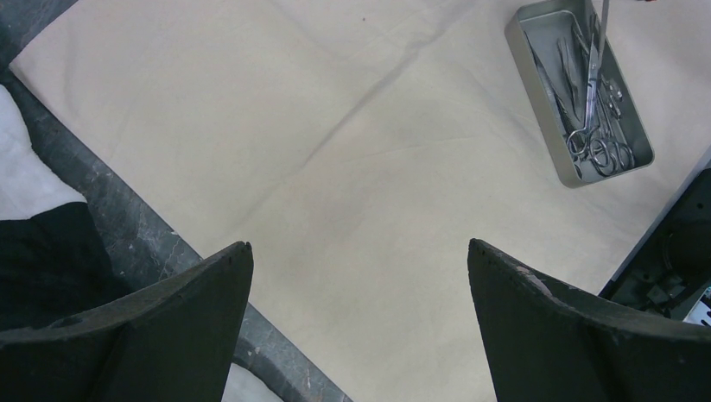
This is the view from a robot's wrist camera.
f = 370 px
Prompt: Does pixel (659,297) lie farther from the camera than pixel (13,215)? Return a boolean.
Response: true

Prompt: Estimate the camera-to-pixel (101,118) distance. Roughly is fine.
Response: approx. 387 mm

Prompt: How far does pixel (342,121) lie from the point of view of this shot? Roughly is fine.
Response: approx. 393 mm

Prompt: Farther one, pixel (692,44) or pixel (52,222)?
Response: pixel (692,44)

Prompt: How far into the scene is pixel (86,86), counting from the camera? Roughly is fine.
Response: approx. 391 mm

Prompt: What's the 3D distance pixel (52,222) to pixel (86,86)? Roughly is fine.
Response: approx. 167 mm

